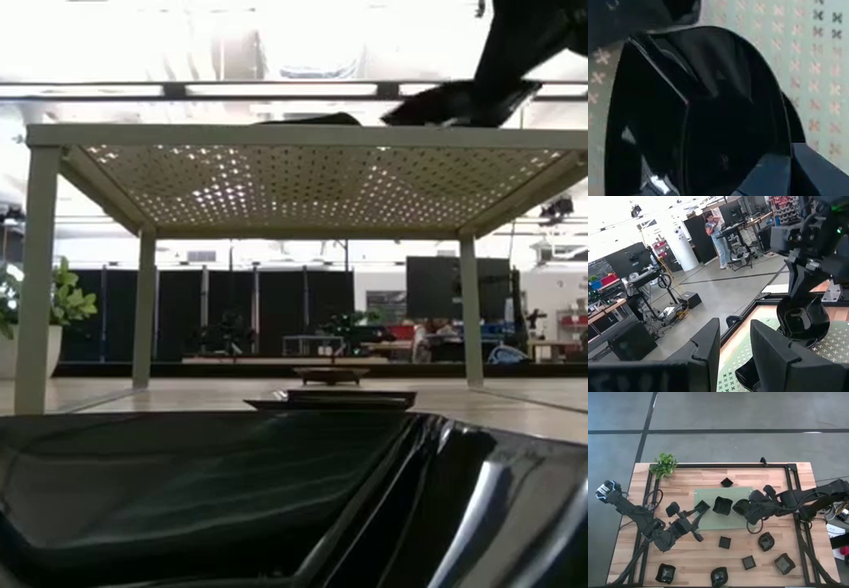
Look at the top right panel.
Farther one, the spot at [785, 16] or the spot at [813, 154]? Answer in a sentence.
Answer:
The spot at [785, 16], it's more distant.
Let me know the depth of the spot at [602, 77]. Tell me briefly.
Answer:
Estimated at 0.197 m.
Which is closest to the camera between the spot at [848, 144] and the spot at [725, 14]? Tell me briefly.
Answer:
the spot at [848, 144]
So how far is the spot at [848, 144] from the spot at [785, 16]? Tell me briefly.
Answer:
0.082 m
